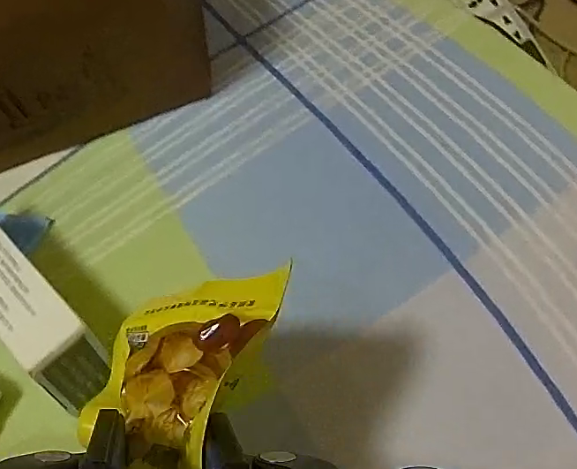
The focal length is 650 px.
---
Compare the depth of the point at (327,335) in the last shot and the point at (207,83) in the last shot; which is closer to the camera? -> the point at (327,335) in the last shot
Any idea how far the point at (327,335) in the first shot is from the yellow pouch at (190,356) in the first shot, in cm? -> 10.1 centimeters
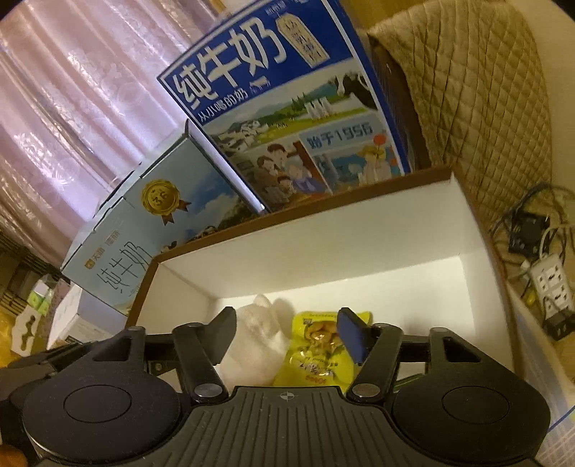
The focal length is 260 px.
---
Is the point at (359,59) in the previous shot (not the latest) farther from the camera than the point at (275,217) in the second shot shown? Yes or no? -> yes
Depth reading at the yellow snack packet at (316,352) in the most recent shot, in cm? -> 23.6 centimeters
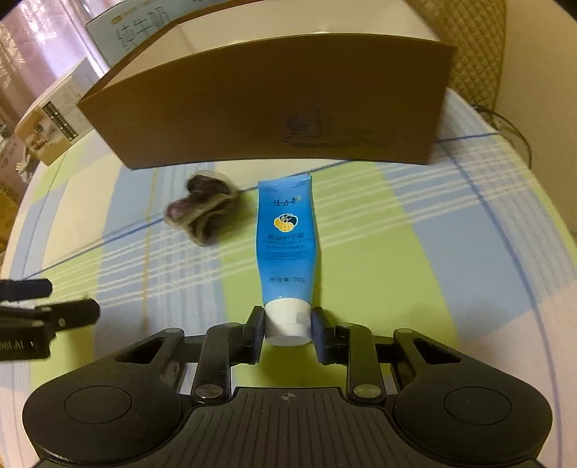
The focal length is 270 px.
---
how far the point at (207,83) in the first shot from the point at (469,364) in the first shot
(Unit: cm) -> 18.5 centimeters
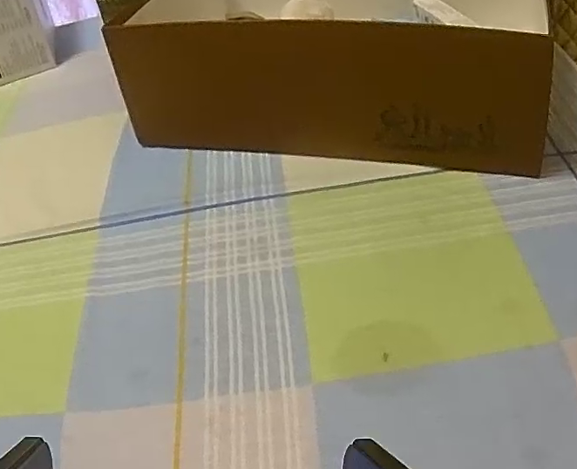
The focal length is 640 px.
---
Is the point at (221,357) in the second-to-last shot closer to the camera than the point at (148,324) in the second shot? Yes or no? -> yes
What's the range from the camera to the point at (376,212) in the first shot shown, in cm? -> 25.5 centimeters
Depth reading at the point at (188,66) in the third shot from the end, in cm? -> 23.7 centimeters
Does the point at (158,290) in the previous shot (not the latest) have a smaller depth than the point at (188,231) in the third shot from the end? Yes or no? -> yes
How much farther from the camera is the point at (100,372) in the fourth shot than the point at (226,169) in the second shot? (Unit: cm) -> 5.3 centimeters
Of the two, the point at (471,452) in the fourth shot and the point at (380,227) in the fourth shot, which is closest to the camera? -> the point at (471,452) in the fourth shot
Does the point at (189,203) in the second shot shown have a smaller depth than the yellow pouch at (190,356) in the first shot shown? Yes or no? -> no
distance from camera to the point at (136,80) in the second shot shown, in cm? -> 88.5 centimeters
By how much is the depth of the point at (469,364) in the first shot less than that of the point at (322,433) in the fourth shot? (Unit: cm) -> 12.5 centimeters
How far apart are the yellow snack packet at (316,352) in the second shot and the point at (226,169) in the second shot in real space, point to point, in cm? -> 24.5 centimeters
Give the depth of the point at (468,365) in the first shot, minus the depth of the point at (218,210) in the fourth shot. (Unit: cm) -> -28.2 centimeters
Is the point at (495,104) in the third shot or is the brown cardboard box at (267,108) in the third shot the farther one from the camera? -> the point at (495,104) in the third shot
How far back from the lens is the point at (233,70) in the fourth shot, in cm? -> 48.9 centimeters
